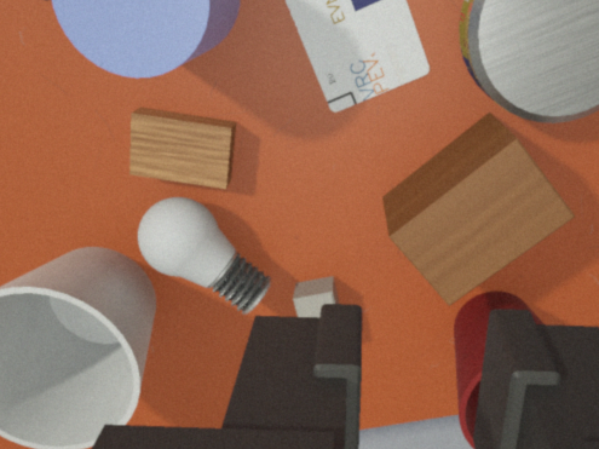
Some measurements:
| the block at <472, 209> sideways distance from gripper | Right: 4cm. |
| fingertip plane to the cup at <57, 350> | 24cm. |
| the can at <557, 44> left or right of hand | Right. |
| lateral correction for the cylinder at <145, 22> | Left: 9cm. |
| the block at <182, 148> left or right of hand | Left. |
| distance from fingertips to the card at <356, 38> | 27cm. |
